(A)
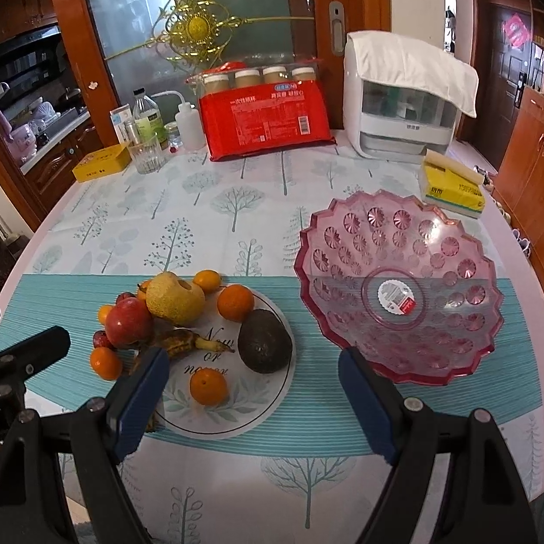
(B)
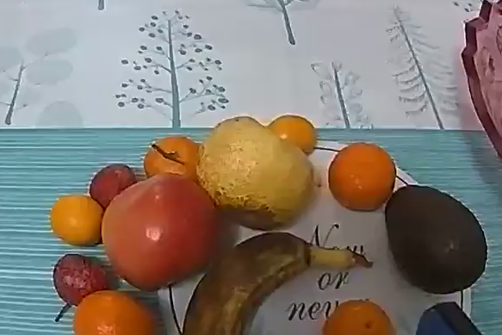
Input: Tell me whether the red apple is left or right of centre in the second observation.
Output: left
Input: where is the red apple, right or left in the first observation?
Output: left
